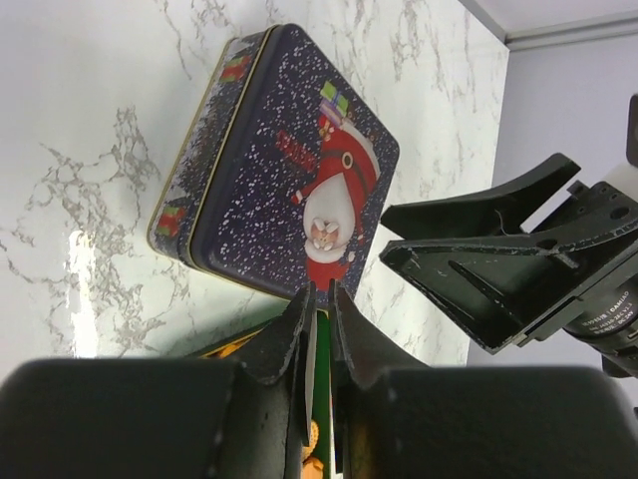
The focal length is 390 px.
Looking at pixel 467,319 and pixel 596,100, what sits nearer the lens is pixel 467,319.
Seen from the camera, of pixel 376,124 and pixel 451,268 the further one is pixel 376,124.
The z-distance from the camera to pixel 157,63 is 0.249 m.
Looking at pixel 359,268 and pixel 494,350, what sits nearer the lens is pixel 494,350.
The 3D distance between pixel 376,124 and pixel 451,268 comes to 0.170 m.
